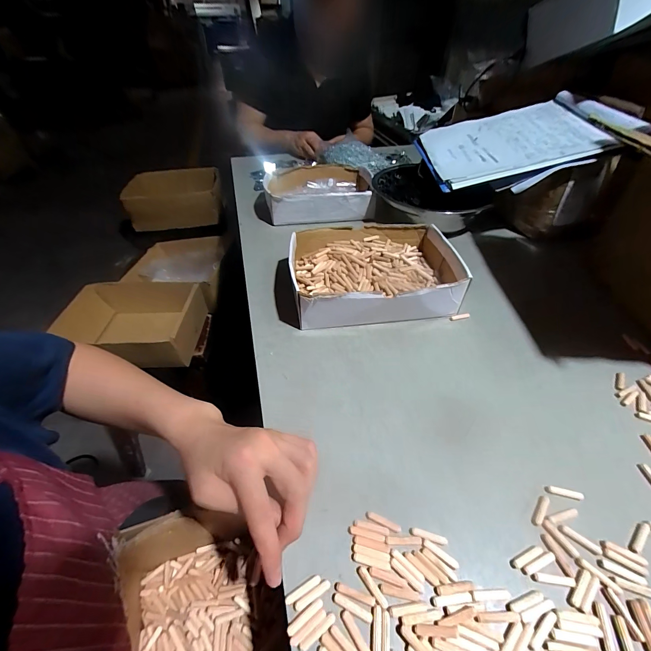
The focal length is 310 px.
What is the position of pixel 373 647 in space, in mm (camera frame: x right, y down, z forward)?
(34, 227, 221)

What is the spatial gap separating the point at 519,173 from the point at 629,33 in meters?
0.291

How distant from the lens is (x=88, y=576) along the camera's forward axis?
227mm

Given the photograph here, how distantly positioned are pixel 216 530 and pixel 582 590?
0.340 metres

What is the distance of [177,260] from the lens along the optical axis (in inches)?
43.61

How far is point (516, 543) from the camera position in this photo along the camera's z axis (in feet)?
0.875

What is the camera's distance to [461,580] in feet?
0.810

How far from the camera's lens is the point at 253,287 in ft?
1.761

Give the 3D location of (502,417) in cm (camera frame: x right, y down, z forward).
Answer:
(19.6, 10.2, 34.8)

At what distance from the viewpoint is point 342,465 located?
0.315 m

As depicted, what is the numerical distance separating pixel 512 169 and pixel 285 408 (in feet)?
1.743

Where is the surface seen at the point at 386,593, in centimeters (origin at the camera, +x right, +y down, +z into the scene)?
(4.7, 20.7, 24.2)

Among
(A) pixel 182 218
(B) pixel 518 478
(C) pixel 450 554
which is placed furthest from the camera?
(A) pixel 182 218

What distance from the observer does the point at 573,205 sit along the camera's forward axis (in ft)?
1.935

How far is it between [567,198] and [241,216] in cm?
65.8

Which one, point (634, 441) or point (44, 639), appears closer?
point (44, 639)

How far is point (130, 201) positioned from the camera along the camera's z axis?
116.0 centimetres

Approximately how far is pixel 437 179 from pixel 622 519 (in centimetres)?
52.3

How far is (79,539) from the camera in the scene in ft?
0.743

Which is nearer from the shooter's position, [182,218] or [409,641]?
[409,641]

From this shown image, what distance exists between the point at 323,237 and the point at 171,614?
0.529 m

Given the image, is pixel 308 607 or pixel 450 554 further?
pixel 450 554

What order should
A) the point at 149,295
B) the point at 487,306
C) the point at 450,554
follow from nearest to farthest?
the point at 450,554 → the point at 487,306 → the point at 149,295
